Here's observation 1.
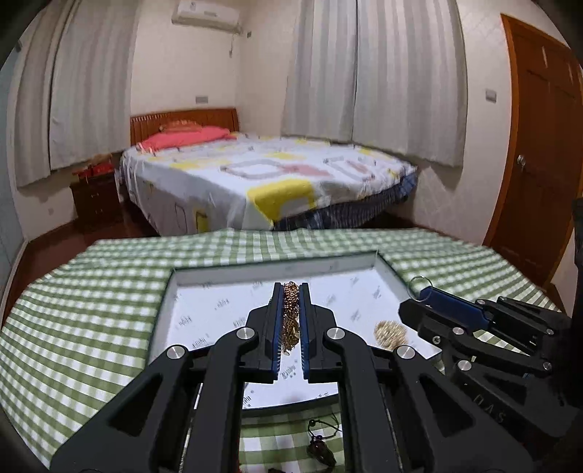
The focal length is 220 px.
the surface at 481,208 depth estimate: 119 cm
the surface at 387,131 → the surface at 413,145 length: 23 cm
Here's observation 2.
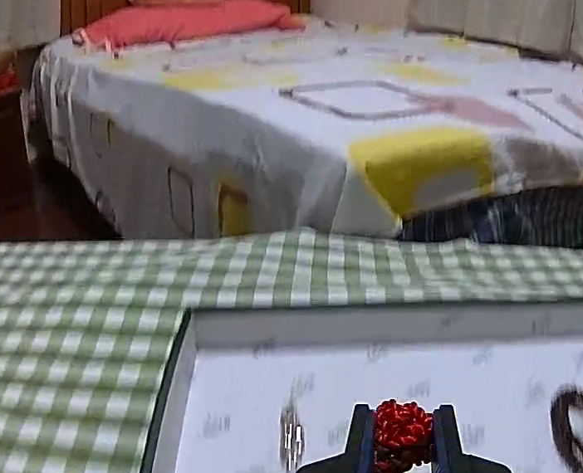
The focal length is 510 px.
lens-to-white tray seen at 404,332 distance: 34 cm
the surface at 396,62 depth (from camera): 118 cm
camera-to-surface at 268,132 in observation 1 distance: 235 cm
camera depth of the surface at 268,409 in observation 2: 29 cm
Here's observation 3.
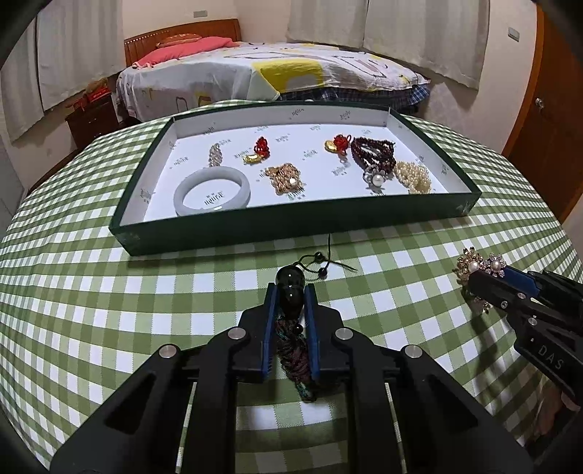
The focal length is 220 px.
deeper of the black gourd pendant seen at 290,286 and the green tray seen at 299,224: the green tray
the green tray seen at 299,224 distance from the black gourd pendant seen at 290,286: 5 cm
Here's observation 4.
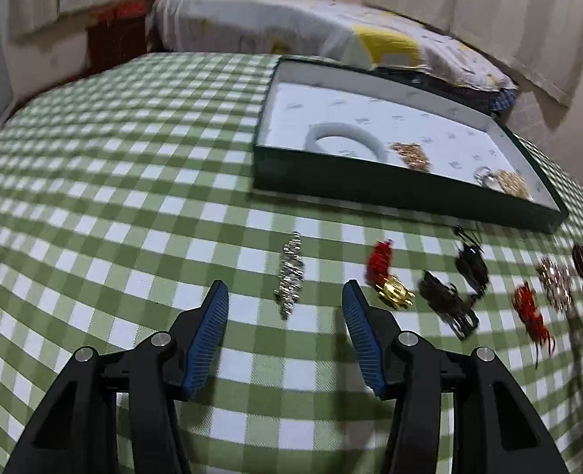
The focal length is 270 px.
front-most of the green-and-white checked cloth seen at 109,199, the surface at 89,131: the green-and-white checked cloth seen at 109,199
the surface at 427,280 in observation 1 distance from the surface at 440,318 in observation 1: 29 cm
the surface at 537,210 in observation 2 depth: 74 cm
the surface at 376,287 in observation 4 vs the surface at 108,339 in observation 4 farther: the surface at 376,287 in observation 4
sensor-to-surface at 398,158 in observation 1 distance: 150 cm
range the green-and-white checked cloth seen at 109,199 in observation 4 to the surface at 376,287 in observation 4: 18 cm
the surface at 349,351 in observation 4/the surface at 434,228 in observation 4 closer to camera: the surface at 349,351 in observation 4
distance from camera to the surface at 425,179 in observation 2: 56 cm
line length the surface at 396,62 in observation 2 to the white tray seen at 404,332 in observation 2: 99 cm
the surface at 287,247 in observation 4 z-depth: 15 cm
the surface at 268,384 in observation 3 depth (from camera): 10 cm
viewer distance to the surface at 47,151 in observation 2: 219 cm
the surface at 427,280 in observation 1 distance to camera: 34 cm
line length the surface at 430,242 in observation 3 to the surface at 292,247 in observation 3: 12 cm
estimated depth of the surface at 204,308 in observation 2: 34 cm
